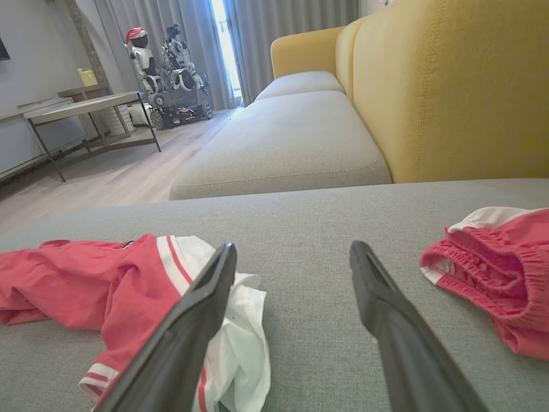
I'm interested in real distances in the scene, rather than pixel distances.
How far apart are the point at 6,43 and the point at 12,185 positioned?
1.217 m

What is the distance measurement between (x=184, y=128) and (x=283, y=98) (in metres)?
2.044

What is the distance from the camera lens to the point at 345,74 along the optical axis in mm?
1748

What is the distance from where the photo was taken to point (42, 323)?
29.8 cm

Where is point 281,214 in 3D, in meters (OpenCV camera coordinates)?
(0.010, 0.013, 0.409)

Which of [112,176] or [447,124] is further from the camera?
[112,176]

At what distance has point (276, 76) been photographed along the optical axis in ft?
9.552

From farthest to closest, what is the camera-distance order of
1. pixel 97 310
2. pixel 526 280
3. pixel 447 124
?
pixel 447 124 > pixel 97 310 > pixel 526 280

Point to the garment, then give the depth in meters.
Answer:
(71, 281), 0.295 meters

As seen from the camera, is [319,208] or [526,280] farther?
[319,208]

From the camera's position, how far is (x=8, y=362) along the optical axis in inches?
10.39

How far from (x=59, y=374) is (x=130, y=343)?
11.0cm

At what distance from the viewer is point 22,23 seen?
2.610m

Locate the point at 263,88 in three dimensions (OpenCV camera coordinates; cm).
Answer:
(-13.4, -149.5, 373.0)

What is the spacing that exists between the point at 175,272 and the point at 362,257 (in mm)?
186

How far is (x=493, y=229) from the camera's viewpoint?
0.251 meters

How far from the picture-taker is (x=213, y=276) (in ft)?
0.302

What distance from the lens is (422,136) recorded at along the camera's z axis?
21.82 inches
